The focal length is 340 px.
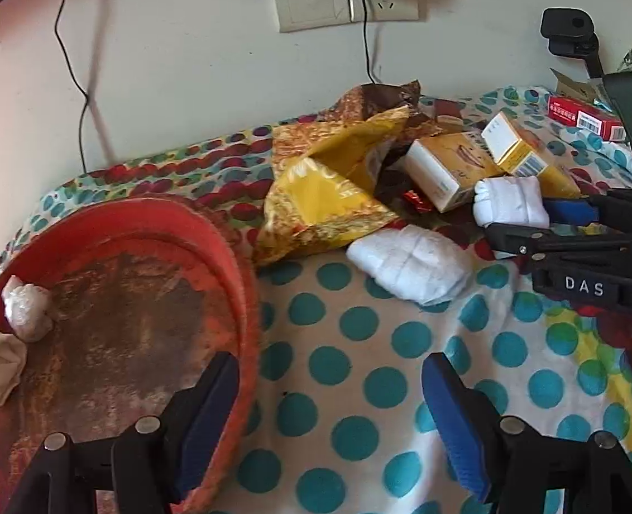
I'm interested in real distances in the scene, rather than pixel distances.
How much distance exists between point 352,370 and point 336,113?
0.725 ft

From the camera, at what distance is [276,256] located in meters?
0.232

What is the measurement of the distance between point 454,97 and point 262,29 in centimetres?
27.2

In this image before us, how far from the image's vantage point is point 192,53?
330 millimetres

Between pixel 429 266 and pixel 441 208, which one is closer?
pixel 429 266

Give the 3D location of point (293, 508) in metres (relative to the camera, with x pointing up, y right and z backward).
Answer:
(-0.121, -0.012, -0.133)

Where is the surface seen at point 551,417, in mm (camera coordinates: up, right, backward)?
(-88, 129, -140)

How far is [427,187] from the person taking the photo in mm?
238

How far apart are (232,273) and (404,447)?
0.142m

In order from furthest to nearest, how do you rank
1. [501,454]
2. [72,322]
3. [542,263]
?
1. [72,322]
2. [542,263]
3. [501,454]

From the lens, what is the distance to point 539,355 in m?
0.166

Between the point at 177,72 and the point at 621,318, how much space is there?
1.614 feet

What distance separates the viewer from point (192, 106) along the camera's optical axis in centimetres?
37.9

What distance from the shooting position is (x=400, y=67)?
0.380 metres

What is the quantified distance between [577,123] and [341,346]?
0.404 meters

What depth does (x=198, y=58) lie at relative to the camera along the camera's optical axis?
0.337m

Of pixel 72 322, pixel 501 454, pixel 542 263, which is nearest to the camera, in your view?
pixel 501 454

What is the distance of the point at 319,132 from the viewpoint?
0.262 m

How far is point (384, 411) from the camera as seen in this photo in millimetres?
164

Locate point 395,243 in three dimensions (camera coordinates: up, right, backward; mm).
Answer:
(8, 48, -204)

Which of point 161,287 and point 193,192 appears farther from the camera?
point 193,192

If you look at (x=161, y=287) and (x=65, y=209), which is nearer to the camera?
(x=161, y=287)

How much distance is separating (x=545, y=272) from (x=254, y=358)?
14.5 centimetres
